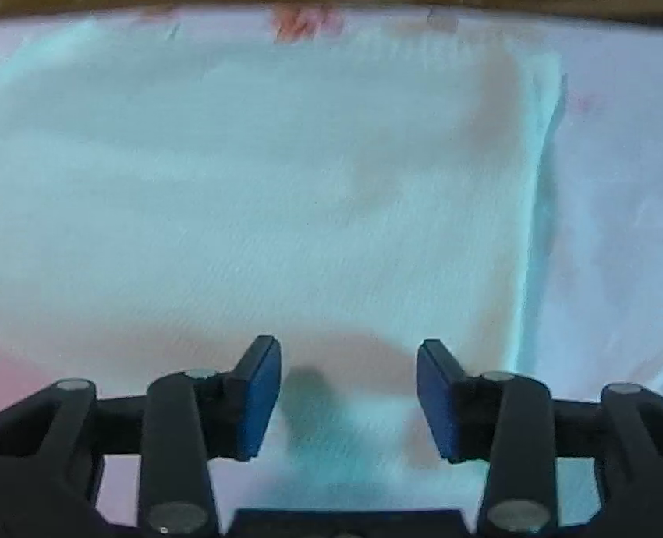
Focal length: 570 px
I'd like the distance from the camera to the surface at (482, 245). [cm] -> 22.2 cm.
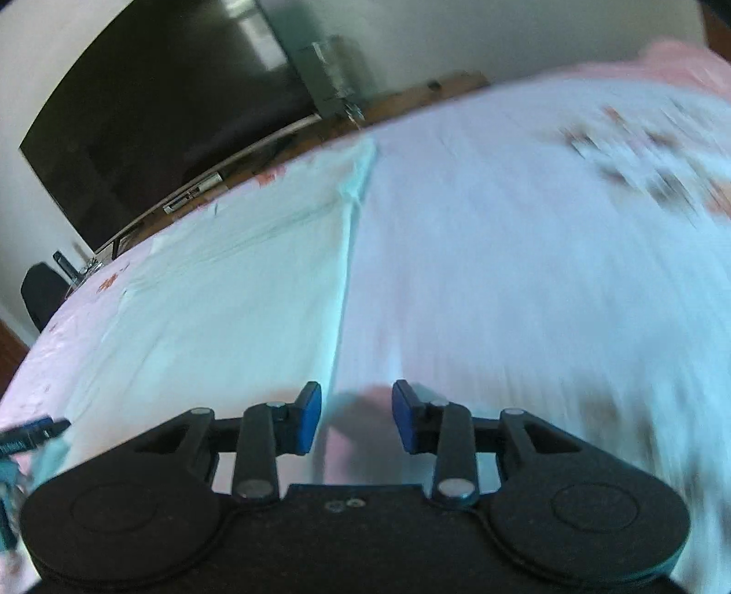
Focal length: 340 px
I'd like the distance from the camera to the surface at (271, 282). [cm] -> 28.5 cm.
